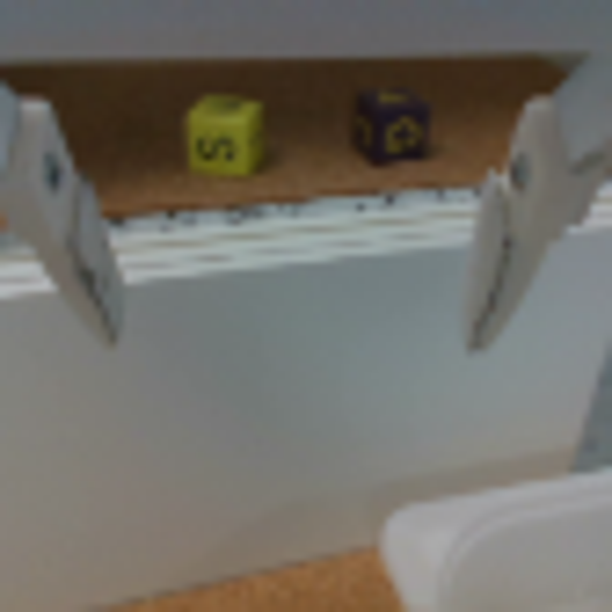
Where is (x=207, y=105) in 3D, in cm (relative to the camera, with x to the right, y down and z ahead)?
(-6.2, -11.9, 45.2)

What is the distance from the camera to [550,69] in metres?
0.652

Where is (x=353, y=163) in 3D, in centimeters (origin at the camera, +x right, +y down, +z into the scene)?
(2.5, -9.0, 47.9)

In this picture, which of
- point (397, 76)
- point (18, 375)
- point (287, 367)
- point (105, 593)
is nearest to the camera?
point (18, 375)

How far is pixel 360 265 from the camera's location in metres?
0.421

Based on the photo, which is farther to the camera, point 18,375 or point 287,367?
point 287,367

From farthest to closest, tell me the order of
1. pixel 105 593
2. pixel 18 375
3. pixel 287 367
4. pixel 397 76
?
pixel 397 76 → pixel 105 593 → pixel 287 367 → pixel 18 375

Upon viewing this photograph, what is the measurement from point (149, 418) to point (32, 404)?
62mm

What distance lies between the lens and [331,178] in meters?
0.459

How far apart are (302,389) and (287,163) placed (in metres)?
0.139

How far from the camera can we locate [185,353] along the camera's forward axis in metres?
0.414

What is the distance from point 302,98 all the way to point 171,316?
0.249 metres

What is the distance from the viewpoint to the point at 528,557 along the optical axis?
47.1 cm

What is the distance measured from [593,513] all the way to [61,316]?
335 millimetres

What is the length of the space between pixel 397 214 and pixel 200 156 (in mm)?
120

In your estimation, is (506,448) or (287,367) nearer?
(287,367)

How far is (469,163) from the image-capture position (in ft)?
1.604

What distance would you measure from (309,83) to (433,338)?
252 mm

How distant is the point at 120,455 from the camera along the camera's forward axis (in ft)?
1.438

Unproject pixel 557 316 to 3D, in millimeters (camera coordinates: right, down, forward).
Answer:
(155, 6, 490)

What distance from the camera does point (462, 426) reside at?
1.693ft

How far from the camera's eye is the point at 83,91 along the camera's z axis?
0.563 m

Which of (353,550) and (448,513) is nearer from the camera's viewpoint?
(448,513)
